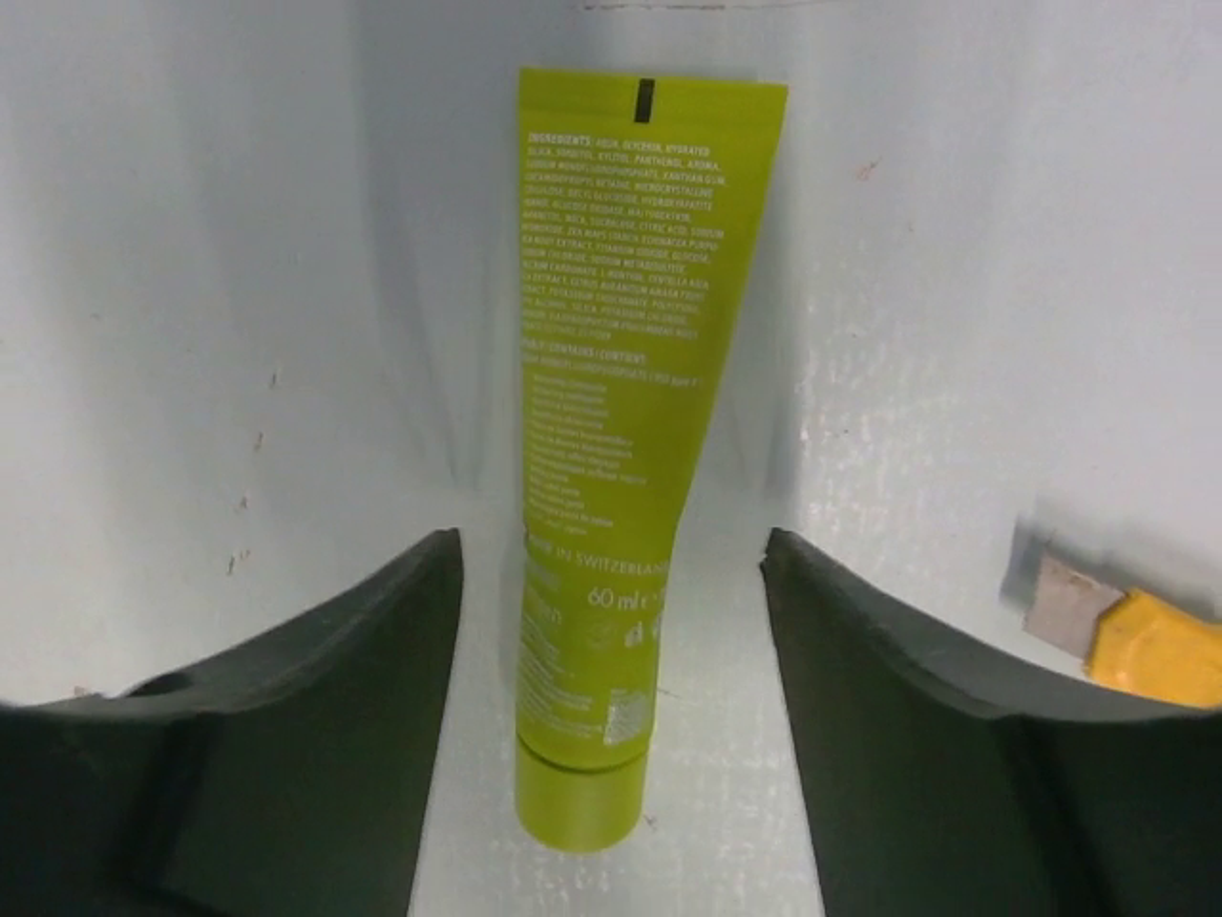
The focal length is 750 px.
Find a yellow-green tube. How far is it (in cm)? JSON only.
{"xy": [621, 344], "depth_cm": 13.2}
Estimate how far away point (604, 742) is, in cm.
15.3
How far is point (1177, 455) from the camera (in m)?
0.156
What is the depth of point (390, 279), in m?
0.148
